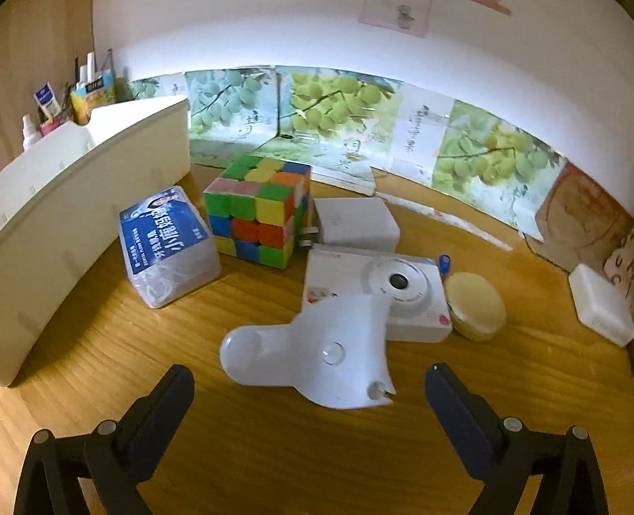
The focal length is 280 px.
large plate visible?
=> nope
checking depth order, the surface at [460, 184] or the colour cube nearer the camera? Answer 'can't see it' if you can't see it.
=> colour cube
Tell me how far into the scene the surface at [326, 467] sits, measured from the camera. [centimetres] Leave out the unit.
=> 10.5
Out of the surface at [369, 301] and the yellow round tin, which is closer in? Answer 'can't see it' if you can't see it.
=> surface at [369, 301]
Is it the case that the surface at [240, 283] lies farther from the camera than the surface at [148, 95]?
=> nope
